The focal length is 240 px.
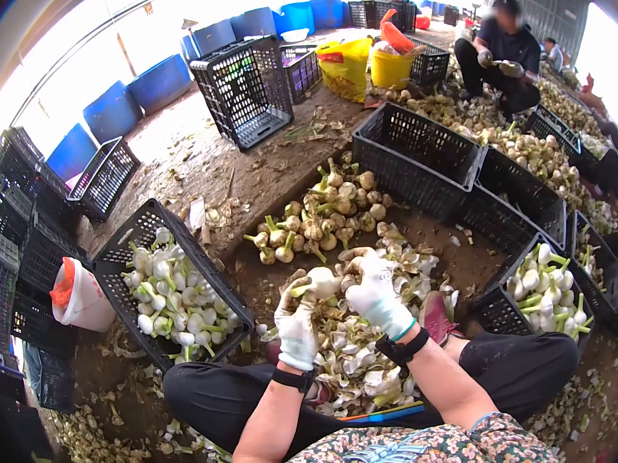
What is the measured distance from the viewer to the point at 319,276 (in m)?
0.388

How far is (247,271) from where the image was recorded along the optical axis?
81.5cm

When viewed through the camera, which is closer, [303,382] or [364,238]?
[303,382]

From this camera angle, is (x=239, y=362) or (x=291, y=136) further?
(x=291, y=136)

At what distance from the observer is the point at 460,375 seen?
25.8 cm

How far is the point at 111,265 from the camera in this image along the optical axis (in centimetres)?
56.5

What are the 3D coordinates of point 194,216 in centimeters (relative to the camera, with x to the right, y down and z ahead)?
(-43.6, -6.1, 82.7)

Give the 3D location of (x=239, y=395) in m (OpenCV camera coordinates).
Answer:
(-0.116, 0.261, 0.303)

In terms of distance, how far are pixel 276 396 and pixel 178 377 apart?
16.8 cm

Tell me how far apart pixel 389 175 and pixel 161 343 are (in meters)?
0.943

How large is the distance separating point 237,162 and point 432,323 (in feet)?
3.027

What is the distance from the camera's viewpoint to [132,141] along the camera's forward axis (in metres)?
1.322

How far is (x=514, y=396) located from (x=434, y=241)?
61.9 centimetres

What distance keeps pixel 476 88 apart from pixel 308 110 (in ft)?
4.408

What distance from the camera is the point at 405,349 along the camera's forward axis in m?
0.311

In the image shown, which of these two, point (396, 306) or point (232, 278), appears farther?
point (232, 278)

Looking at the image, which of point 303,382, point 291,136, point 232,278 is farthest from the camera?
point 291,136

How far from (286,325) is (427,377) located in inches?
9.39

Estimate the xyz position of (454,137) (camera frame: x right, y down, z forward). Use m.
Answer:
(0.579, -0.391, 0.776)

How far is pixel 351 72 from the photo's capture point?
3.146 feet

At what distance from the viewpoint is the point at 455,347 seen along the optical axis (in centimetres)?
47.7

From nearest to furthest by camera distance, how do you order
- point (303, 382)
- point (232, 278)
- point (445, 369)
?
1. point (445, 369)
2. point (303, 382)
3. point (232, 278)

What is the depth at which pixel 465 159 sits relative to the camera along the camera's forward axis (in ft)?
2.620
